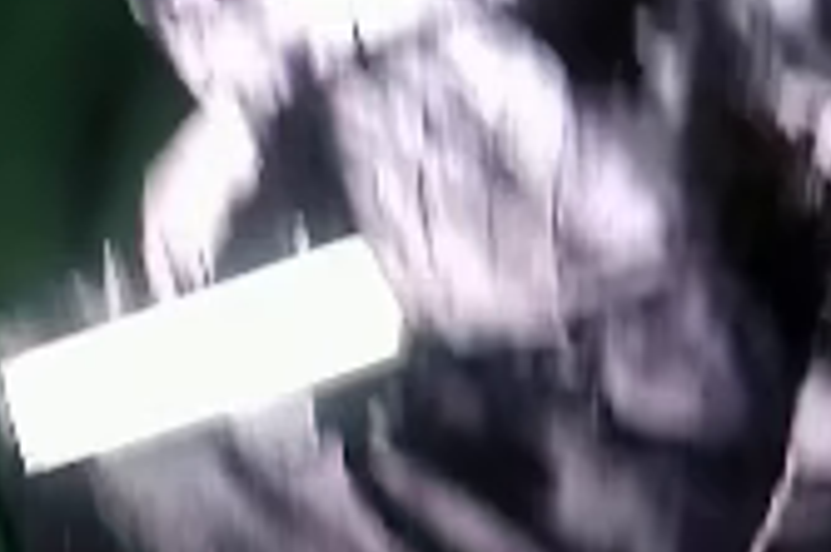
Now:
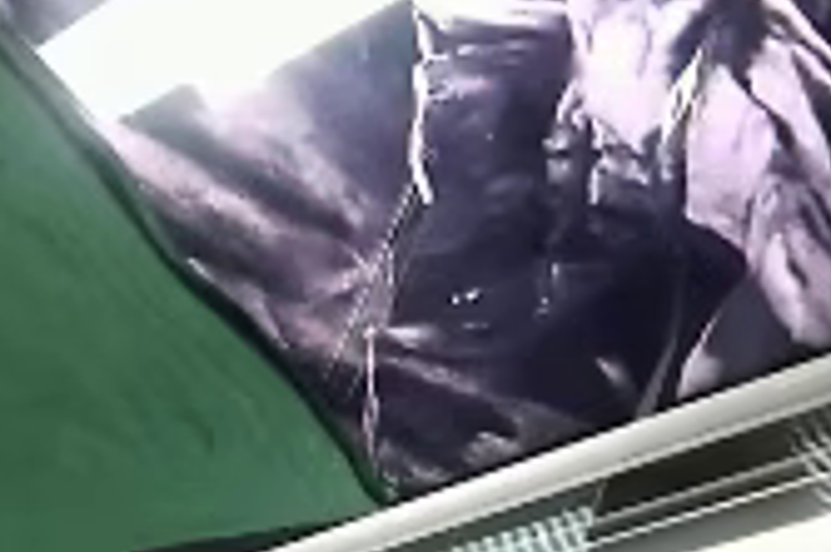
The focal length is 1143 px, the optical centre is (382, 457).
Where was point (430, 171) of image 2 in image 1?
out of view
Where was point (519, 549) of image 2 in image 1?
out of view
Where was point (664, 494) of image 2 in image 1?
out of view
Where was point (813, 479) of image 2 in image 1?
out of view
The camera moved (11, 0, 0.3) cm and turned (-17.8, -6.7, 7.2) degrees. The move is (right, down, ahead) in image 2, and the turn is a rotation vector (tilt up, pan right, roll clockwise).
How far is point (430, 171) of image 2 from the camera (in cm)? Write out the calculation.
Match in image 1: out of view, so can't triangulate
Depth by eye ≈ 25.4 cm
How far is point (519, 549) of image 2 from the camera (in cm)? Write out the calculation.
Match in image 1: out of view, so can't triangulate
Depth by eye ≈ 32.1 cm
